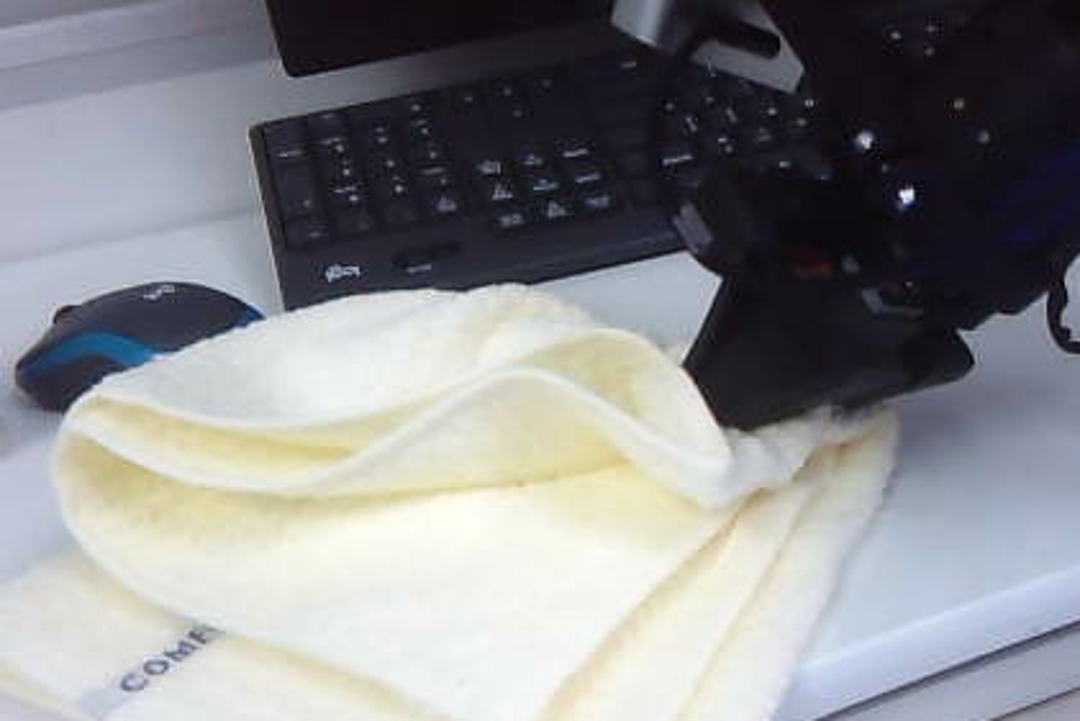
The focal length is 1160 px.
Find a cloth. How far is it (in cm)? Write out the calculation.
Pixel: (429, 568)
Edge pixels: (97, 388), (770, 710)
Apparent size = √((770 − 97)² + (710 − 388)²) = 746 px
Real size ≈ 18.6 cm
Depth = focal length × real size ÷ apparent size = 1160 × 18.6 ÷ 746 = 28.9 cm
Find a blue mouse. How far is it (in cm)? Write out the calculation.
Pixel: (121, 329)
Edge pixels: (17, 379), (211, 290)
Apparent size = √((211 − 17)² + (379 − 290)²) = 213 px
Real size ≈ 7.6 cm
Depth = focal length × real size ÷ apparent size = 1160 × 7.6 ÷ 213 = 41.4 cm
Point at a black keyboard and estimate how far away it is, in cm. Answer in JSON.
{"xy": [527, 175], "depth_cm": 51.4}
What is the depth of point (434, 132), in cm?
53.8
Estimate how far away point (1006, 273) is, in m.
0.27
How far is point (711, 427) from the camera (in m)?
0.28
